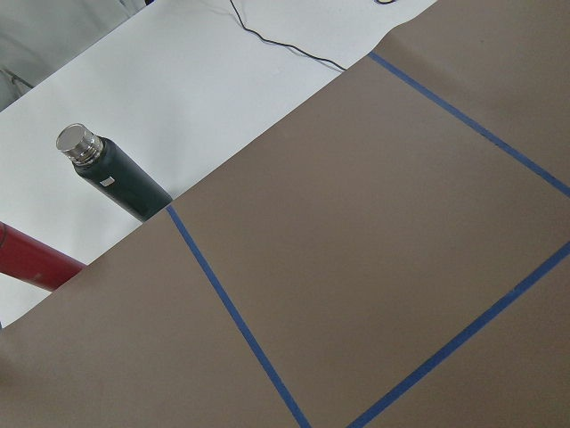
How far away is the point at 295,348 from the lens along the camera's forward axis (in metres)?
0.489

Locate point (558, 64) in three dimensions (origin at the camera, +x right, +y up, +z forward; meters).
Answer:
(0.371, 0.206, 0.558)

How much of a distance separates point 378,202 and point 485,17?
350 millimetres

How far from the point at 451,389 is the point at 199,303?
0.316 metres

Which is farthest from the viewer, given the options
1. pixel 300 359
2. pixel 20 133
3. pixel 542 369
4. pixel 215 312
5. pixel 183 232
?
pixel 20 133

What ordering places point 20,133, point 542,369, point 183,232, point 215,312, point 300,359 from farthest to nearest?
point 20,133 → point 183,232 → point 215,312 → point 300,359 → point 542,369

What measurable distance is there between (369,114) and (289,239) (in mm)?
221

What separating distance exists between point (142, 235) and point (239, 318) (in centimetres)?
21.1

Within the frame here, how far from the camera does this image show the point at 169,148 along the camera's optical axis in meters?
0.845

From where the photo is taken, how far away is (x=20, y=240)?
0.566m

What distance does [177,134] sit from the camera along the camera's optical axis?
2.810 feet

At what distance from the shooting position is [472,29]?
62.6cm

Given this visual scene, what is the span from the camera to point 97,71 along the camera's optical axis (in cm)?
102.7

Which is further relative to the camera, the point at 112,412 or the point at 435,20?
the point at 435,20

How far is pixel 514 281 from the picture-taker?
17.90 inches

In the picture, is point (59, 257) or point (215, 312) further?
point (59, 257)

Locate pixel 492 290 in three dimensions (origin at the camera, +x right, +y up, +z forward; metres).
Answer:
(0.228, -0.081, 0.457)

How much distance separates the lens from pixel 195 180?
2.596 ft

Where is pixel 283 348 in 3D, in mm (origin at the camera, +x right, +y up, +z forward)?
(-2, -156, 492)

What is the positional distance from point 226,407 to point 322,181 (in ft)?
1.026

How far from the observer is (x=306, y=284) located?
520 mm

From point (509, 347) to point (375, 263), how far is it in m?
0.165

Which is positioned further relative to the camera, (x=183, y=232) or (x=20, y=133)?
(x=20, y=133)
